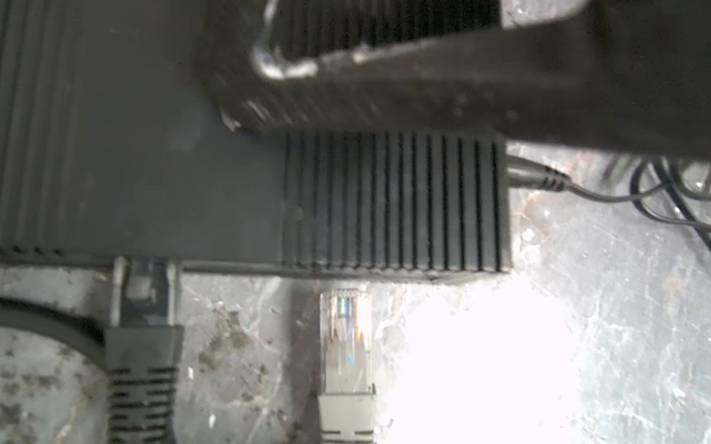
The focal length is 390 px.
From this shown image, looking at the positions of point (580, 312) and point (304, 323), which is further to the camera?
point (580, 312)

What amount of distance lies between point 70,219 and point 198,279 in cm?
3.1

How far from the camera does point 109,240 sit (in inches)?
2.93

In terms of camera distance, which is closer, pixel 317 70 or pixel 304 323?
pixel 317 70

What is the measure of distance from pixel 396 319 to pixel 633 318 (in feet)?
0.261

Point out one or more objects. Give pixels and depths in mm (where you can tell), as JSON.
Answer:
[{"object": "clear-tipped plug", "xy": [344, 342]}, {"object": "black plug", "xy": [142, 311]}, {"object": "switch", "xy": [31, 103], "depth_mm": 78}]

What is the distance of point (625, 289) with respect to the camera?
0.127m

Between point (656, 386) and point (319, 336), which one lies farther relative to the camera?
point (656, 386)

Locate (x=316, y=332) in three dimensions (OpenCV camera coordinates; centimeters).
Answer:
(-1.0, 2.7, 10.1)

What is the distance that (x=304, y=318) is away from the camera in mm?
101

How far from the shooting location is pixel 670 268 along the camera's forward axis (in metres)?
0.133

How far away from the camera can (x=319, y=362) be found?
0.100 m

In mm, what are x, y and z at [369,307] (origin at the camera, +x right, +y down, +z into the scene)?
(3, 20, 97)

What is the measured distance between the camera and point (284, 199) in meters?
0.083

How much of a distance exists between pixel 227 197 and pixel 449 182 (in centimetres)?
4.8

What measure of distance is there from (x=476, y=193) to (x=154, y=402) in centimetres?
8.0

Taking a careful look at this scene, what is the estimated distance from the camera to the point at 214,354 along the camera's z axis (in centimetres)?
9.4

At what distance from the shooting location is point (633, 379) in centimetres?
12.1
